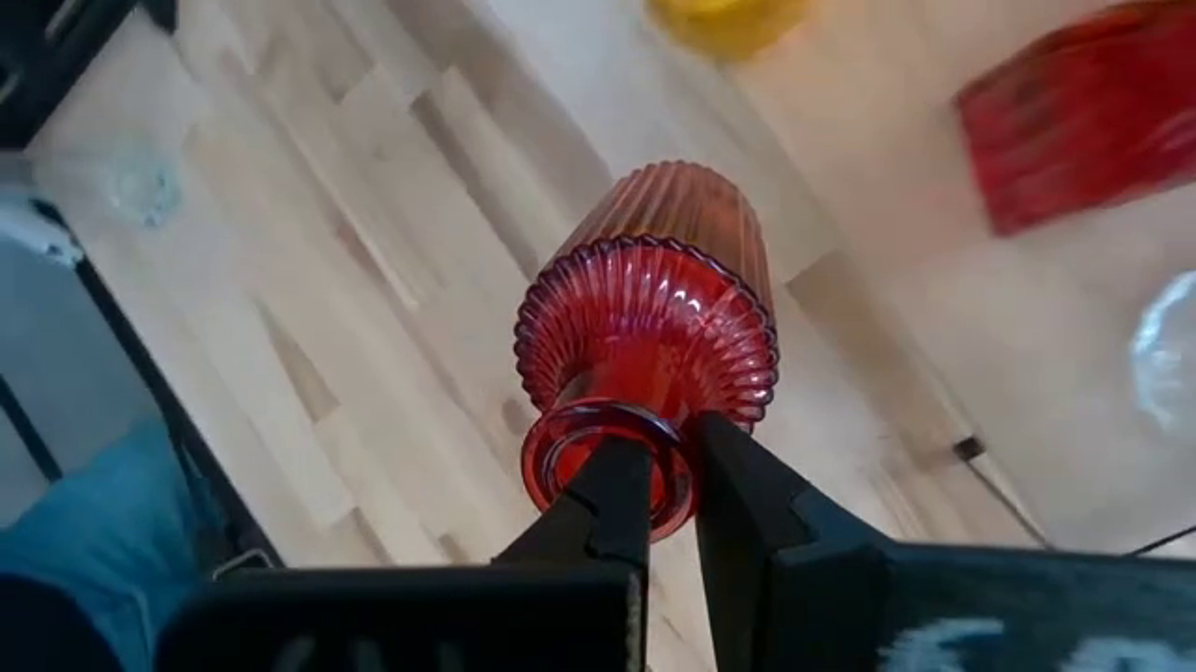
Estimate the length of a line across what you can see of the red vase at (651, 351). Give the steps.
Real span ≈ 5.6 cm
Edge pixels: (518, 358), (776, 346)
Span in pixels = √((776 - 518)² + (358 - 346)²) = 258 px
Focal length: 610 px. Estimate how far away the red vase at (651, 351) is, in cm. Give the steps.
Distance from the camera = focal length × real span / span in pixels = 610 × 5.6 / 258 = 13.2 cm
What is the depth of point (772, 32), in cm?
21.8
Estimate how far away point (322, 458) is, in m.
0.477
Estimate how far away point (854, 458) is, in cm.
36.7
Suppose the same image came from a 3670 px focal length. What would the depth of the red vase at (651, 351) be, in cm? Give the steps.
Distance from the camera = focal length × real span / span in pixels = 3670 × 5.6 / 258 = 79.7 cm
